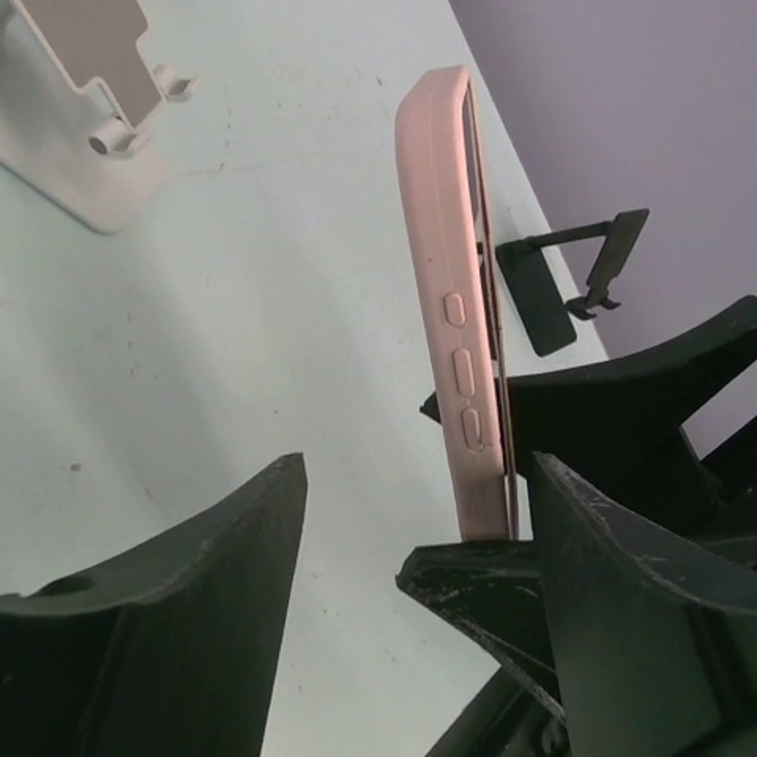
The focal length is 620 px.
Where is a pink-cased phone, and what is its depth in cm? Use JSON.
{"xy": [442, 185], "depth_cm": 10.8}
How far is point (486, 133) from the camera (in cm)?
63.5
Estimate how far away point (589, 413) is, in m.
0.217
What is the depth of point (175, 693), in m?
0.072
